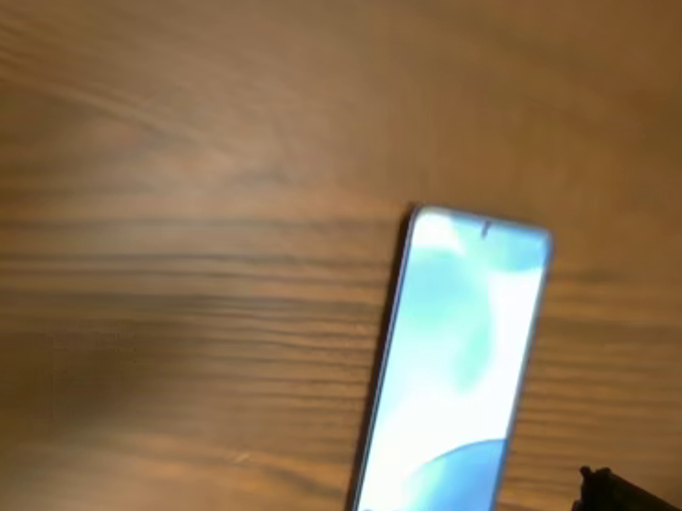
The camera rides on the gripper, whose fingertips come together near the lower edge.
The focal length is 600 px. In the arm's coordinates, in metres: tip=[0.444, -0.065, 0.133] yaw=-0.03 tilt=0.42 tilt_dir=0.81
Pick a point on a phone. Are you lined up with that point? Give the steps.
Phone: pixel (475, 259)
Going straight down, the gripper lands at: (143, 325)
Error right in the image ≈ 0.145 m
Error up in the image ≈ 0.026 m
Image right, in the arm's axes = (cos(yaw), sin(yaw)) = (cos(-0.03), sin(-0.03)) = (1.000, -0.030)
Image up, in the arm's axes = (-sin(yaw), cos(yaw)) = (0.030, 1.000)
Move = error right × image right + error up × image up = 0.145 × (1.000, -0.030) + 0.026 × (0.030, 1.000) = (0.146, 0.022) m
New position = tip + move = (0.444, -0.065) + (0.146, 0.022) = (0.590, -0.043) m
Distance to move = √(0.146² + 0.022²) = 0.148 m
Lined up (within 0.02 m)? 0.148 ≥ 0.02, so no
